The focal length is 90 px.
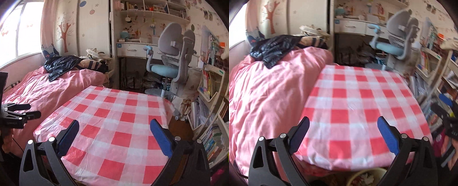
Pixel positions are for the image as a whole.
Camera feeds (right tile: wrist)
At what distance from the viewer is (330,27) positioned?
2.786ft

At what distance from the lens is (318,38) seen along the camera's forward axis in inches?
25.10

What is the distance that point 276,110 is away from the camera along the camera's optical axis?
0.213 m

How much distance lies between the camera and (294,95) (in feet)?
0.943

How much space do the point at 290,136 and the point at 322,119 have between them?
198mm

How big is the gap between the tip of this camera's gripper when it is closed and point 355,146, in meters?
0.132

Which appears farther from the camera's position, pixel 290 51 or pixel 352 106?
pixel 290 51

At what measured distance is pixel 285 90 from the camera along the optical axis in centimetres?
27.7

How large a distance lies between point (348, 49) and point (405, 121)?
1.525m

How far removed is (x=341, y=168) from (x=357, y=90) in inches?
11.84

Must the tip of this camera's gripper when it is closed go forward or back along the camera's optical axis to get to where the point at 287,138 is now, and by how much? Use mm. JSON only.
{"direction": "back", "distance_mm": 67}

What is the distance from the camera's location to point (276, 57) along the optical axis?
16.81 inches

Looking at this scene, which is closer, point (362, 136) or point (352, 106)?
point (362, 136)

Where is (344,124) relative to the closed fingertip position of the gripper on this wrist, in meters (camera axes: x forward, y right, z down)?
(0.122, 0.005, 0.058)

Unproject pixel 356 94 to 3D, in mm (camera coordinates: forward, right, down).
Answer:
(351, 56, 7)

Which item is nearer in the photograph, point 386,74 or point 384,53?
point 386,74

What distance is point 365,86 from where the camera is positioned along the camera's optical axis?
0.391 m

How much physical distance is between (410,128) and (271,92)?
533mm

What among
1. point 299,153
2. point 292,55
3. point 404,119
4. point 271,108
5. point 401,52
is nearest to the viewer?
point 299,153

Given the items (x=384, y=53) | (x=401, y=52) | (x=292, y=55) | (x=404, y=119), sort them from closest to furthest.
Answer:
(x=404, y=119) < (x=292, y=55) < (x=401, y=52) < (x=384, y=53)

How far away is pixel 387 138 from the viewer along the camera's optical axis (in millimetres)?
78

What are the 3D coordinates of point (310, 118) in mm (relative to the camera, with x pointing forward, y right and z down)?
(254, -101, 81)

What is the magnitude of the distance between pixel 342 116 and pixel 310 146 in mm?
134

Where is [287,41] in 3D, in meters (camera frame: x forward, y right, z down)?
(0.524, -0.457, -0.420)

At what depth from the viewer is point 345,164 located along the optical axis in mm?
163

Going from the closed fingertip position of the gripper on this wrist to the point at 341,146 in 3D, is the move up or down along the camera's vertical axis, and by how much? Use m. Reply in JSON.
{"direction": "down", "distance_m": 0.104}

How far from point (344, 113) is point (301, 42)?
2.118 feet
